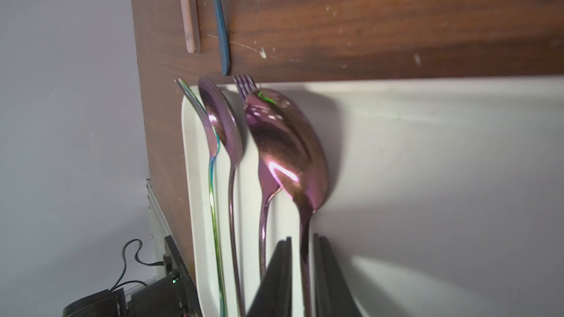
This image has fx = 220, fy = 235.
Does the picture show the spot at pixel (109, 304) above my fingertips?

no

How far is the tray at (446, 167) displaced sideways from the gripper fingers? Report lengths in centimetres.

right: 4.0 cm

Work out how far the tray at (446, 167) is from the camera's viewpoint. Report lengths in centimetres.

5.7 cm

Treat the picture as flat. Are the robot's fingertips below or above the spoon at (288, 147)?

below

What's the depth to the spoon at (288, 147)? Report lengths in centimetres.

8.3 cm

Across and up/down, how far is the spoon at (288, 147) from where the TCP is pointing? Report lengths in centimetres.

left: 0.3 cm, up: 4.4 cm

